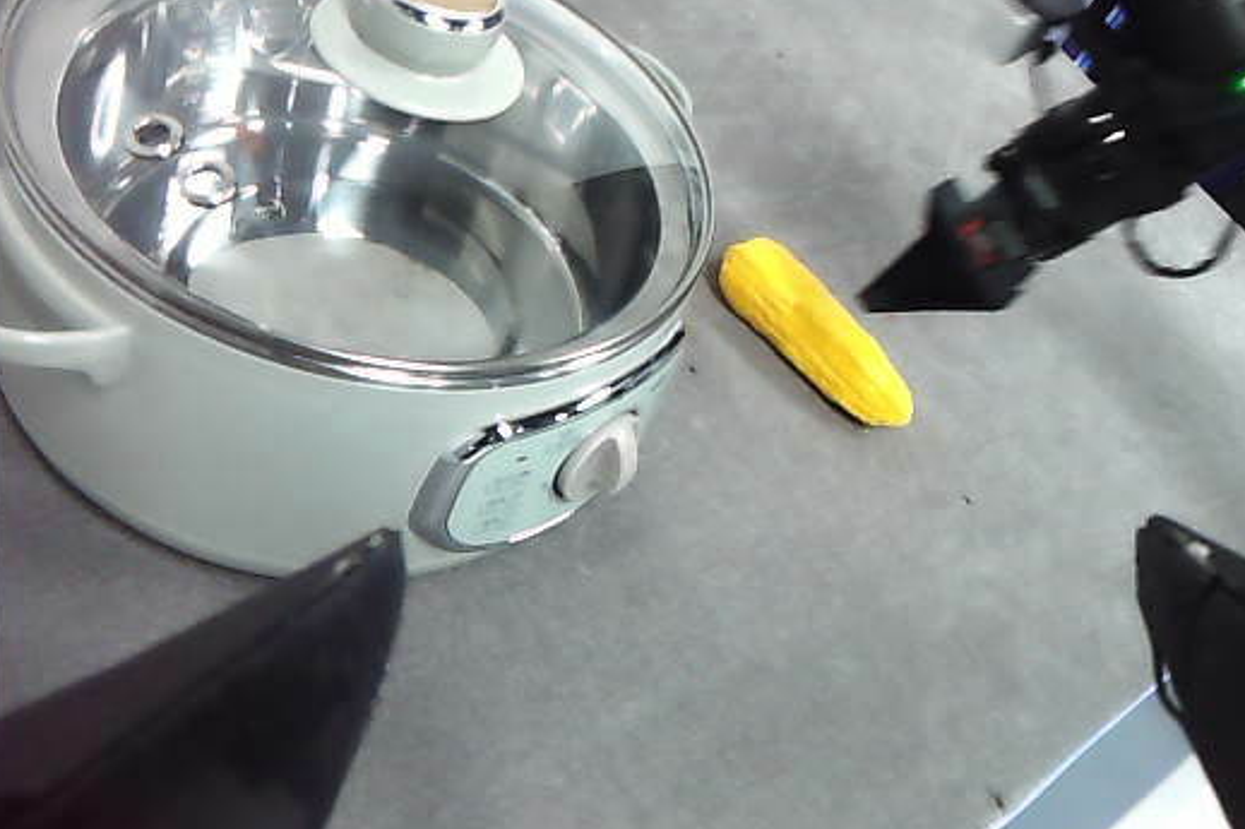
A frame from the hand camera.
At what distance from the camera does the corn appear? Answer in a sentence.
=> I'd estimate 58.7 centimetres.
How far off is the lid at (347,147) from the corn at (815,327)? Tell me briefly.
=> roughly 24.9 centimetres
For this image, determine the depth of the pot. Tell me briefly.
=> 31.0 centimetres from the camera.
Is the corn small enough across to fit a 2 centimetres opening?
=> No.
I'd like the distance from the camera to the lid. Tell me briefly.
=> Somewhere near 47.1 centimetres.
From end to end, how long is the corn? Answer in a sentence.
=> It comes to about 13.8 centimetres.
